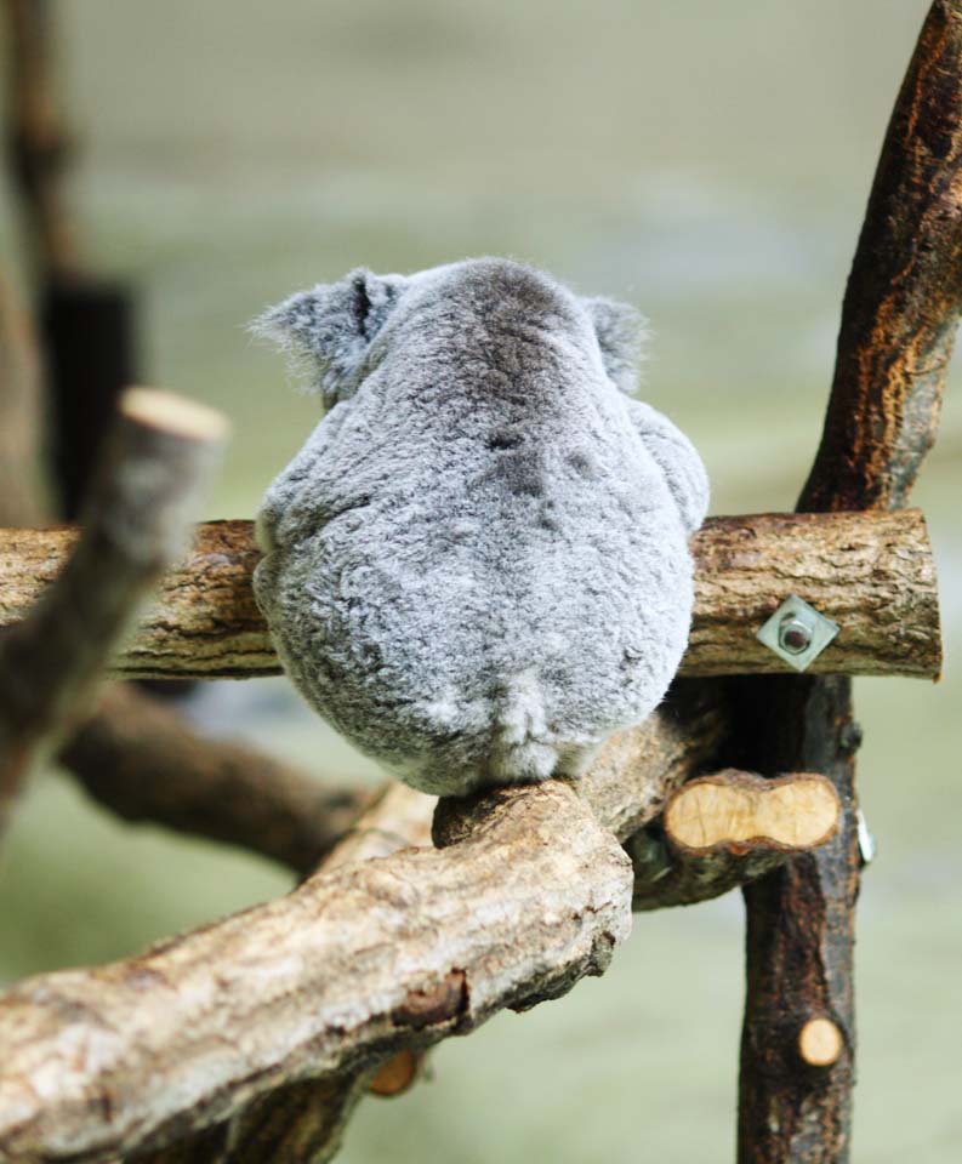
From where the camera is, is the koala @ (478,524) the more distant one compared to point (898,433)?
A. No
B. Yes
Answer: A.
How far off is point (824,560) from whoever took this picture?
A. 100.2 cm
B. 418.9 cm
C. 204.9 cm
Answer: C.
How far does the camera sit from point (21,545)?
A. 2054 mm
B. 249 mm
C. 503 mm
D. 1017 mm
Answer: A.
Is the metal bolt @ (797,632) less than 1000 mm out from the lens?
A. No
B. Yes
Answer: A.
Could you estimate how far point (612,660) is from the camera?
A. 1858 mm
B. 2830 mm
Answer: A.
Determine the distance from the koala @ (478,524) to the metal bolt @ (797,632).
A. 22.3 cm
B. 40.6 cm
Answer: B.
